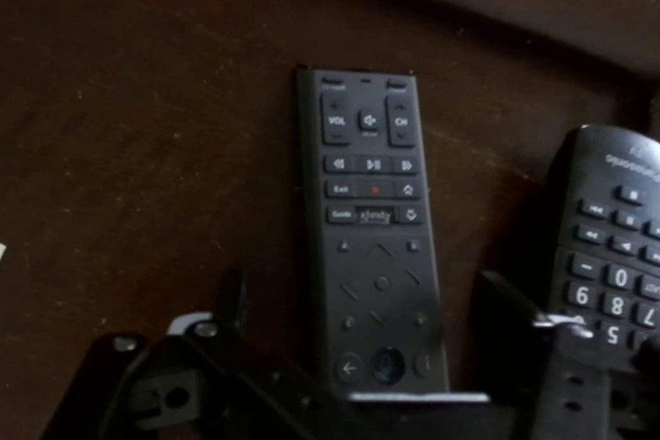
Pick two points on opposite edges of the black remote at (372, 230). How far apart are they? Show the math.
Real span ≈ 4.4 cm
Edges: (308, 236), (431, 225)
Span in pixels = √((431 − 308)² + (236 − 225)²) = 123 px
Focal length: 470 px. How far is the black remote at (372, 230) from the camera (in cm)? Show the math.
Distance from the camera = focal length × real span ÷ span in pixels = 470 × 4.4 ÷ 123 = 16.8 cm
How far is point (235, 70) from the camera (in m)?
0.182
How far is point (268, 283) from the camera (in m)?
0.176
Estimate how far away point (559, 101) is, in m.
0.207
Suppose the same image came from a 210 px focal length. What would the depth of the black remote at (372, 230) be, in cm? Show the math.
Distance from the camera = focal length × real span ÷ span in pixels = 210 × 4.4 ÷ 123 = 7.5 cm
